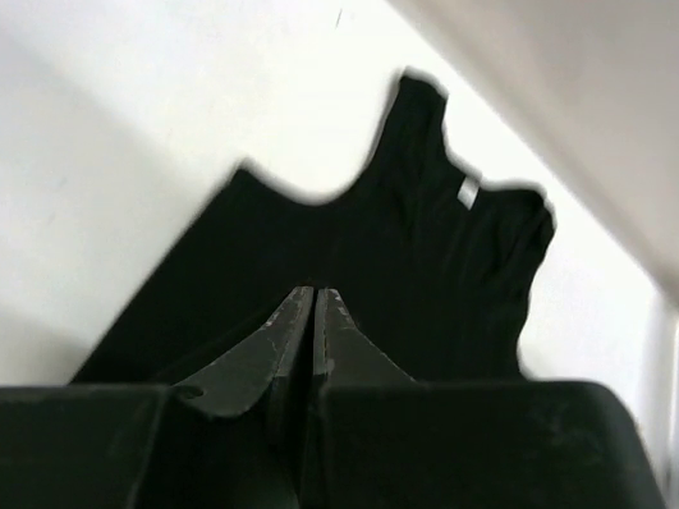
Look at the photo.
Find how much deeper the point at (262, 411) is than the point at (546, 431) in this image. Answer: 0.029 metres
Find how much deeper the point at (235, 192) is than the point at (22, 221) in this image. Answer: 0.081 metres
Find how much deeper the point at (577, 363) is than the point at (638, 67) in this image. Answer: 0.077 metres
